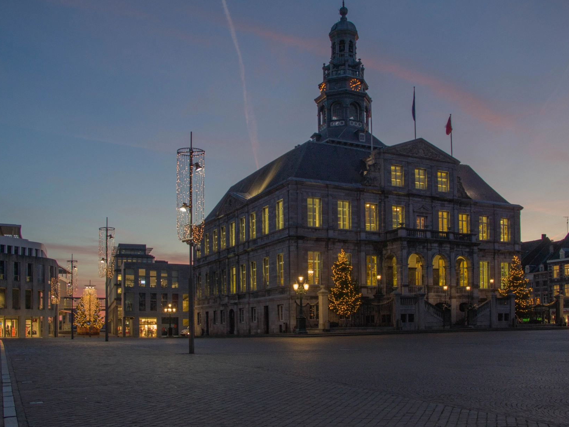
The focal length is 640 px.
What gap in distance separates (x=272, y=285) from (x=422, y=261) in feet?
47.8

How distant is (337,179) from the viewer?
205 feet

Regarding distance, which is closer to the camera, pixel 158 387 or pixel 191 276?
pixel 158 387

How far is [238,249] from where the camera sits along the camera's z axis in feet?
230

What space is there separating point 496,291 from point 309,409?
6256 centimetres

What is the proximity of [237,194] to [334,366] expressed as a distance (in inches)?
2140

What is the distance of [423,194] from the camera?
212 ft

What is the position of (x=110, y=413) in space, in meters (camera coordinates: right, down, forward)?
(-2.69, 3.10, 9.92)

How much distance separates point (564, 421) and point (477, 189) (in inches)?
2619

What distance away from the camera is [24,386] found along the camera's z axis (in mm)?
13830

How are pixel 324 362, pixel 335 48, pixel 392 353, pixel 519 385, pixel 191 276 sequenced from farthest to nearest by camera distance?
pixel 335 48 → pixel 191 276 → pixel 392 353 → pixel 324 362 → pixel 519 385

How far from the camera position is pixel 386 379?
46.3ft

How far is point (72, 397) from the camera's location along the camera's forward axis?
11890 millimetres

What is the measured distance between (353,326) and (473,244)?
58.7ft

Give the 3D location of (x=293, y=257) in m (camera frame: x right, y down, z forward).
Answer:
(0.85, 4.00, 58.33)

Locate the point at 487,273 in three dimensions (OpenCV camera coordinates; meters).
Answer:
(21.94, 6.45, 69.36)

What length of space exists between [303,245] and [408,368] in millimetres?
42235

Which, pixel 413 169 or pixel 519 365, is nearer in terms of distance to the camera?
pixel 519 365

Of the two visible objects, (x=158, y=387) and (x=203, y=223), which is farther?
(x=203, y=223)

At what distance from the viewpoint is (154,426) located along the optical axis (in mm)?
8771

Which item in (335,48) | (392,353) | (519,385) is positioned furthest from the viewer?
(335,48)

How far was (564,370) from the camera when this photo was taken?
50.8 feet

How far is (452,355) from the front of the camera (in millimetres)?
21401
